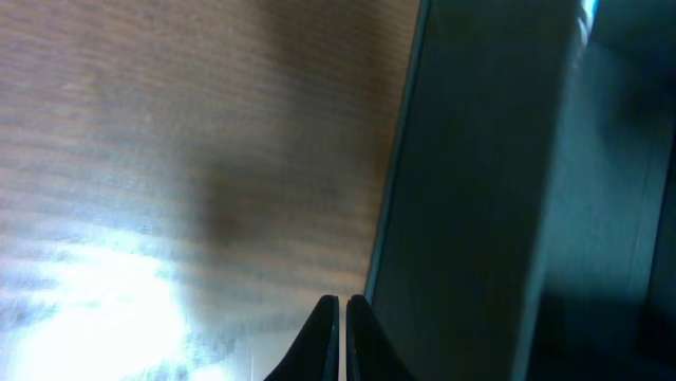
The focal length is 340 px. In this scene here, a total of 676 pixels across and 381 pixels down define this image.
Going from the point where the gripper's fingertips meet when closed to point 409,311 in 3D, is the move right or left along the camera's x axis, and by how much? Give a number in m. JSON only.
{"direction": "right", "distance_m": 0.026}

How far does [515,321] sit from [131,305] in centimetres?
12.9

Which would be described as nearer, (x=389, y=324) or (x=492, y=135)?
(x=492, y=135)

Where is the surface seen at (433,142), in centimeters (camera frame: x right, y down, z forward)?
(3.6, -1.9, 13.4)

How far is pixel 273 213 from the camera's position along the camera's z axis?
0.465 ft

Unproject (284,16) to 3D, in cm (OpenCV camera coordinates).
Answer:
(-2.3, -7.1, 13.9)

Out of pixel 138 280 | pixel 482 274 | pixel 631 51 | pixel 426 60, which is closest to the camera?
pixel 482 274

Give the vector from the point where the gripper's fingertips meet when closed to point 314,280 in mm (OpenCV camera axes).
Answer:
(-11, 5, 54)

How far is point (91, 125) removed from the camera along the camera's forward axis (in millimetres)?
119

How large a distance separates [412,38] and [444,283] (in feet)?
0.36

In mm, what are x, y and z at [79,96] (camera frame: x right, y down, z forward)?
(-90, -32, 117)

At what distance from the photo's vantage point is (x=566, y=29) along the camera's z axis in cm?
8.9

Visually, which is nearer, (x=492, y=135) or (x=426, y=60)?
(x=492, y=135)

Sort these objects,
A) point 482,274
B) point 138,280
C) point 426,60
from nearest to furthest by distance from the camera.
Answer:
point 482,274, point 138,280, point 426,60

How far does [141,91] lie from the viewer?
0.12m

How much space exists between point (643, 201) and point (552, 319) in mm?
102

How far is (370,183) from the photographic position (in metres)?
0.16

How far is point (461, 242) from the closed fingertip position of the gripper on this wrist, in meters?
0.05

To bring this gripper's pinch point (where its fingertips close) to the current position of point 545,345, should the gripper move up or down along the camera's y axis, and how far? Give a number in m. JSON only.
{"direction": "down", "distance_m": 0.053}

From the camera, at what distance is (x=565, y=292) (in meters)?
0.20

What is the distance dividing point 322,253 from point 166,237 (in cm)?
6.2

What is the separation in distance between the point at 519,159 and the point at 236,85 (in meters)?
0.10

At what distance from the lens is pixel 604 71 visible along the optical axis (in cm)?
19.8

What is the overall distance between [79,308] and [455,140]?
0.15 meters

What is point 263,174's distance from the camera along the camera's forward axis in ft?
0.46

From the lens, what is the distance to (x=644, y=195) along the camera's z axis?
0.715ft
